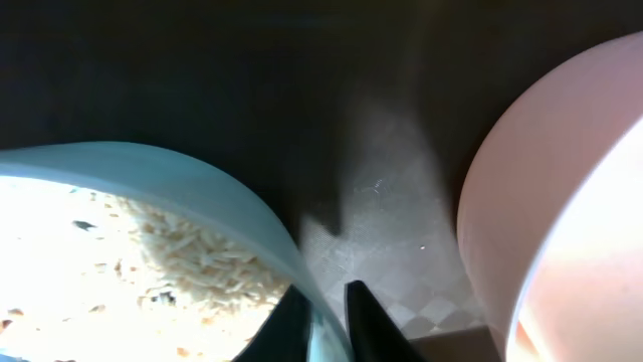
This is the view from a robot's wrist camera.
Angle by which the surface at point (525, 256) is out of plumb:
12°
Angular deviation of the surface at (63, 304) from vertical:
87°
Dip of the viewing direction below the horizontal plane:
64°
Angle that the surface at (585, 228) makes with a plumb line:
86°
